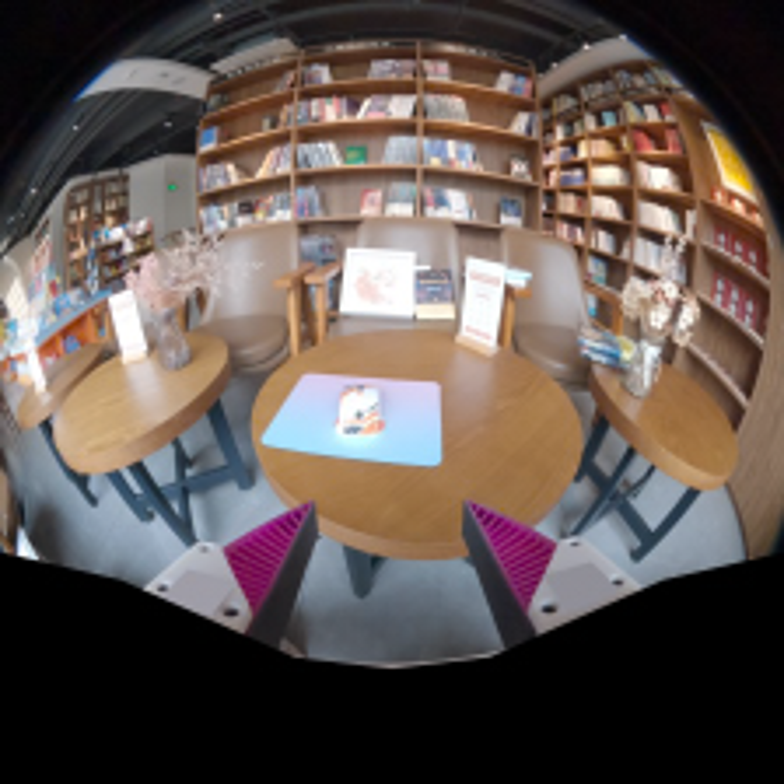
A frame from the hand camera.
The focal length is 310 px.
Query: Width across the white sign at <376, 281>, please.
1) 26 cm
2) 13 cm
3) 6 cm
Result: 1) 26 cm
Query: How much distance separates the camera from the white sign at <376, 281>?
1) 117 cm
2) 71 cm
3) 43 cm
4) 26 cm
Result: 1) 117 cm
